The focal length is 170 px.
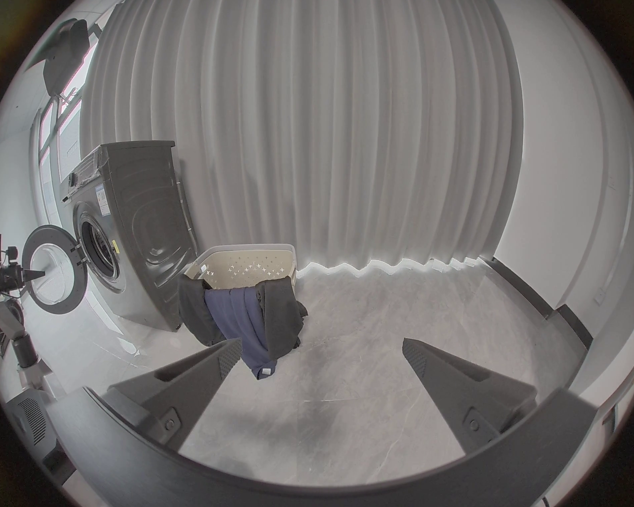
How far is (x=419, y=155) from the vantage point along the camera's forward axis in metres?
0.763

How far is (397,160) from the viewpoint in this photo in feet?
2.740

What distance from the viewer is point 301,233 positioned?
97.0cm

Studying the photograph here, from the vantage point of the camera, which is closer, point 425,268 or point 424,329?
point 424,329

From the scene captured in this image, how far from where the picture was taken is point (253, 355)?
537mm

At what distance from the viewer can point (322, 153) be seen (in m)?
0.817

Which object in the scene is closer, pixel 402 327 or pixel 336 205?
pixel 402 327

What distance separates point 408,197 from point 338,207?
0.405 metres

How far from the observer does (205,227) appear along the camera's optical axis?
96.3 cm

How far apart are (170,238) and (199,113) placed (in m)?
0.707

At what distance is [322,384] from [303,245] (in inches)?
28.21

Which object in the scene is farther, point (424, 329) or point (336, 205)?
point (336, 205)

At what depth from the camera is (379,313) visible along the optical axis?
0.807m

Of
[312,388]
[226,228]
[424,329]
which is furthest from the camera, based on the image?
[226,228]

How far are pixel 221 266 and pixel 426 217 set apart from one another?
1.180m

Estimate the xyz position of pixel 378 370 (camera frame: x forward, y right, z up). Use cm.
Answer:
(55.3, 23.1, -43.8)

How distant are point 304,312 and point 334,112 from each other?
0.878 m

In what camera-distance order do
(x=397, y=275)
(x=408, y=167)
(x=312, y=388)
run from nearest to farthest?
(x=312, y=388)
(x=408, y=167)
(x=397, y=275)

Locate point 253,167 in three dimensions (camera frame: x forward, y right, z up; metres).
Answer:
(0.825, -0.336, 0.454)

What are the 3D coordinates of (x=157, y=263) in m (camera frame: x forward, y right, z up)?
(0.581, -0.681, -0.044)

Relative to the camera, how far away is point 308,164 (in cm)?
82.7

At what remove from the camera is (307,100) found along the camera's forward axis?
0.658 metres

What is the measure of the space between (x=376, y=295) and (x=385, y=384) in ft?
1.599
